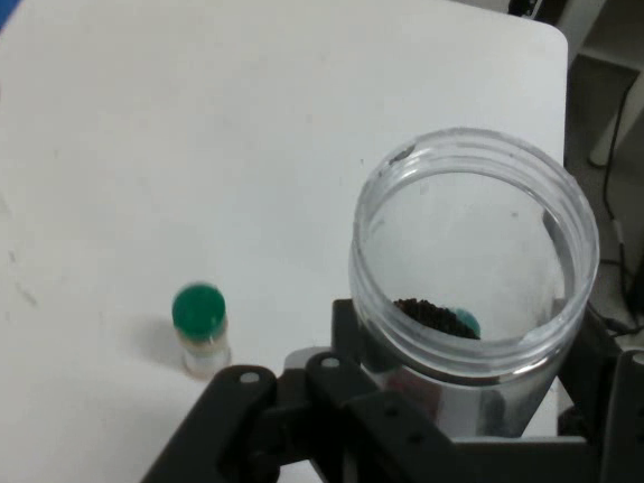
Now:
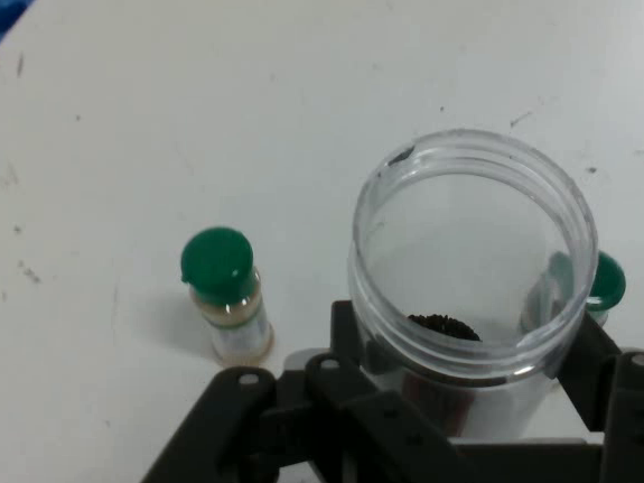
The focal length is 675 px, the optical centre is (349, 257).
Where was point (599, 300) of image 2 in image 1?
hidden
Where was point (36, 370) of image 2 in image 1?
[39, 377]
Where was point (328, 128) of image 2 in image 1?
[272, 176]
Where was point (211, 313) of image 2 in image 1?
[188, 344]
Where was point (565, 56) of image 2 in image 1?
[461, 123]
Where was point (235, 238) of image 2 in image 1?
[212, 293]
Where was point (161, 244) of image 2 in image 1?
[136, 274]
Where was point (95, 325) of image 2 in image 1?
[85, 341]
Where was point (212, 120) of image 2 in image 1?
[175, 163]
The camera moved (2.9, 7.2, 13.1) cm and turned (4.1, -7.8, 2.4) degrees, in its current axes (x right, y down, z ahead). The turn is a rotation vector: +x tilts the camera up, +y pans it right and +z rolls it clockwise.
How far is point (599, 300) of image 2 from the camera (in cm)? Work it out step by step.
Match in image 1: hidden, so can't triangulate
Depth by eye ≈ 32.1 cm
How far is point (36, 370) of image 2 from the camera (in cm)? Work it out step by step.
Match in image 1: (39, 377)
Lens distortion: small
Without the rotation = (39, 377) rotated by (-4.1, 7.8, -2.4) degrees = (146, 431)
Parallax in x = 146 - 36 = 110 px
Pixels from centre = 146 - 349 = -203 px
Depth = (focal length · move right - pixels from centre · move ahead) / parallax = (675 · 2.9 - (-203) · 13.1) / 110 = (1957.5 - (-2659.3)) / 110 = 4616.8 / 110 = 42.0 cm
